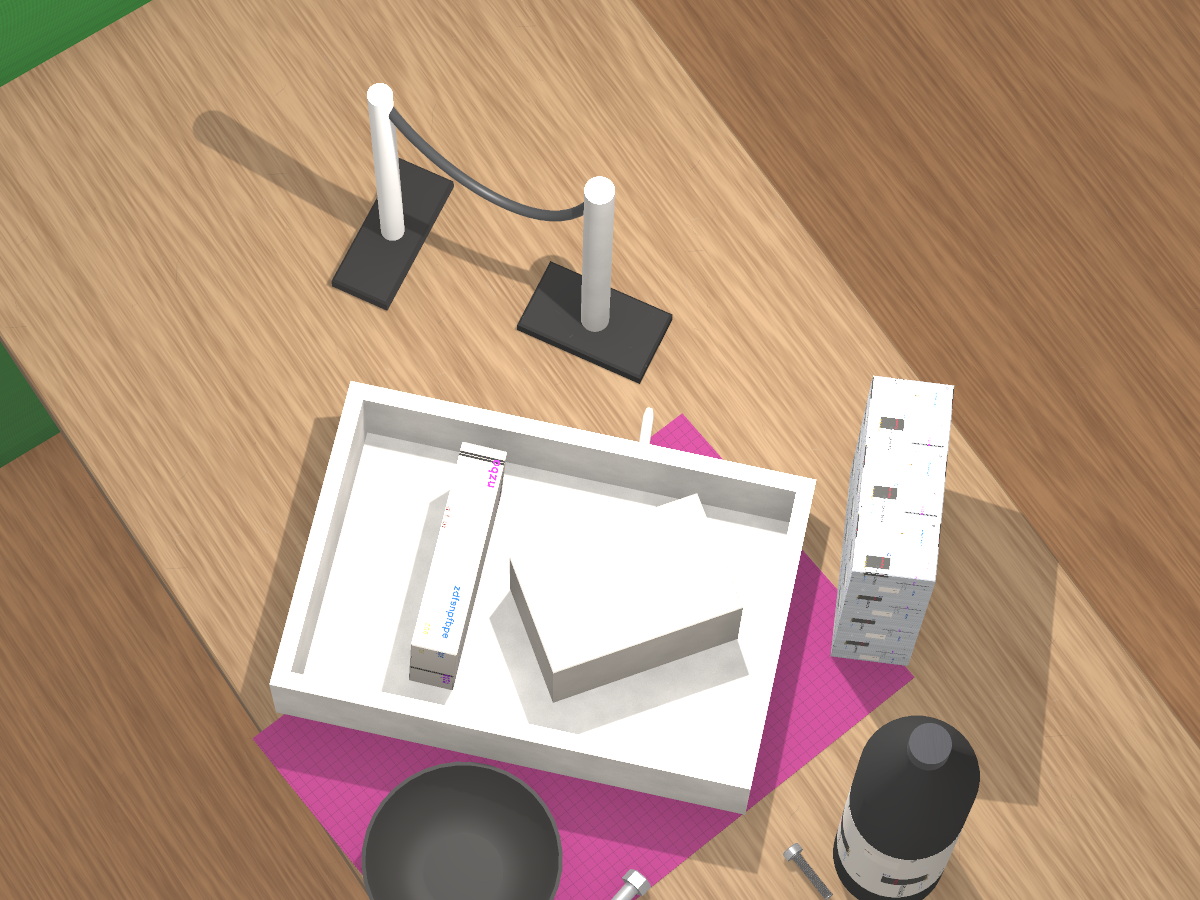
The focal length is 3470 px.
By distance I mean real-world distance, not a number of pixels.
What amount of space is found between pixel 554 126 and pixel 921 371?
32.84 inches

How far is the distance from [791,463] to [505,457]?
255 millimetres

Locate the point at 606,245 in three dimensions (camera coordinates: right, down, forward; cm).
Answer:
(0.5, -15.9, 269.9)

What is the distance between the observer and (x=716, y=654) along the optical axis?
276.9cm

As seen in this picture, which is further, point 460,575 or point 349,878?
point 349,878

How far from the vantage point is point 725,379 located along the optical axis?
112.51 inches

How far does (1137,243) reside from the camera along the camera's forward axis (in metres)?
3.714

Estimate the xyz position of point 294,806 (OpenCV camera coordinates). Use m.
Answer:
(-0.306, 0.358, 3.477)

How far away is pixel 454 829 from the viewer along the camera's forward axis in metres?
2.712

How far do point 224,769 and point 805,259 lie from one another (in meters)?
0.940

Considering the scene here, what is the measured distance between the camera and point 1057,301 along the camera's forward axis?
368.9 centimetres

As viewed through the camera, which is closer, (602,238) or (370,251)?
(602,238)

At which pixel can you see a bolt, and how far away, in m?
(806, 869), 2.700 m

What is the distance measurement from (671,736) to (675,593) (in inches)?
4.81

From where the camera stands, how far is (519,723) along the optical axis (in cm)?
267.1

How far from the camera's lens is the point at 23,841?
3.460 metres

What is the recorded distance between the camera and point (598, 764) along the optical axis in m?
2.684
